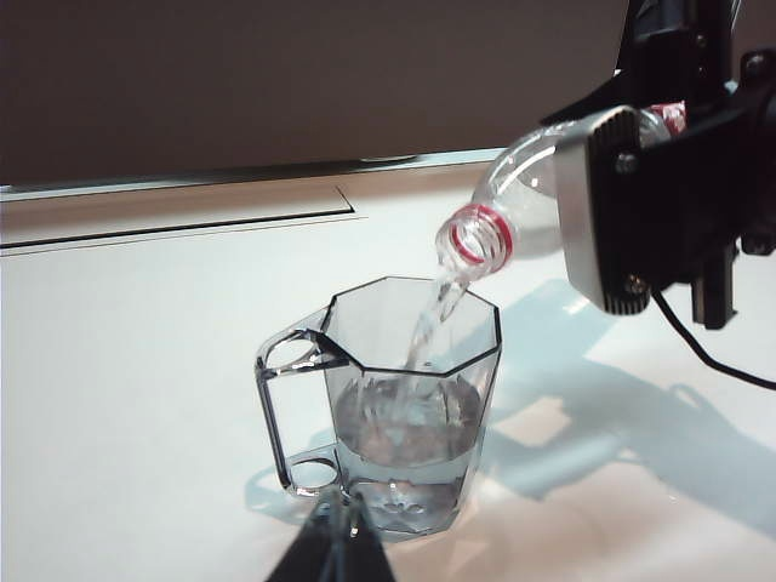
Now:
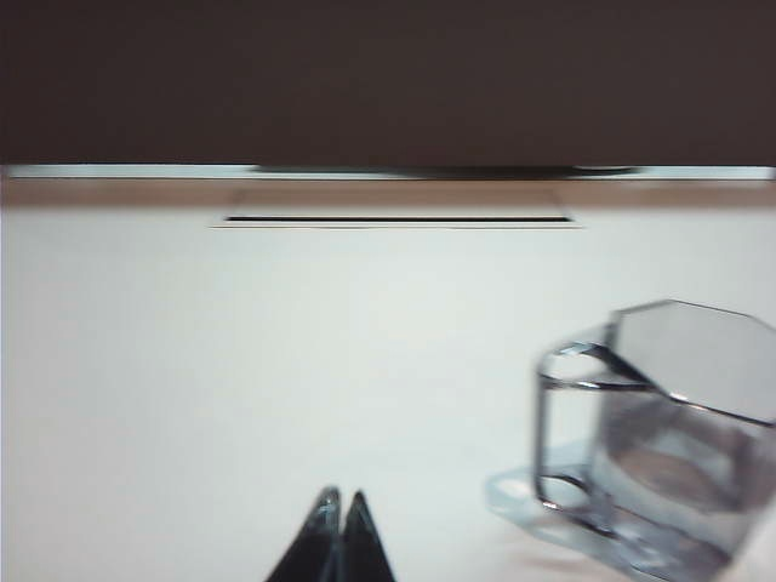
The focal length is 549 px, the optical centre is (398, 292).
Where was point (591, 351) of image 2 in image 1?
[303, 335]
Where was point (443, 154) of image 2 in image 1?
[223, 155]
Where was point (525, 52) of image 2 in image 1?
[289, 50]
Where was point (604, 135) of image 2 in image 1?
[379, 128]
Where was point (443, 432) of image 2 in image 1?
[207, 440]
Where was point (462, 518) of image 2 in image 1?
[220, 523]
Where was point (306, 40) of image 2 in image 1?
[43, 40]
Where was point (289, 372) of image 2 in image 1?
[31, 409]
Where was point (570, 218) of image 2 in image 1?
[353, 210]
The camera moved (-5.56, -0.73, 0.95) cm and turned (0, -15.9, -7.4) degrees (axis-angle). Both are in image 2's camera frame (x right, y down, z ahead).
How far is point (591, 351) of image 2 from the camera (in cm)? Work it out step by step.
Match in image 1: (303, 335)
Lens distortion: small
Corrected for the turn = (303, 335) rotated by (0, 15.9, 7.4) degrees = (451, 332)
Parallax in x = 451 - 591 = -140 px
Pixels from centre = 451 - 398 = 53 px
Depth = (focal length * move right - pixels from centre * move ahead) / parallax = (549 * (-5.56) - 53 * 0.95) / (-140) = (-3052.44 - 50.35) / (-140) = -3102.79 / (-140) = 22.2 cm
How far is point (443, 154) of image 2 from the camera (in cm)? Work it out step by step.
Match in image 1: (223, 155)
Lens distortion: small
Corrected for the turn = (223, 155) rotated by (0, 15.9, 7.4) degrees = (399, 150)
Parallax in x = 399 - 443 = -44 px
Pixels from centre = 399 - 398 = 1 px
Depth = (focal length * move right - pixels from centre * move ahead) / parallax = (549 * (-5.56) - 1 * 0.95) / (-44) = (-3052.44 - 0.95) / (-44) = -3053.39 / (-44) = 69.4 cm
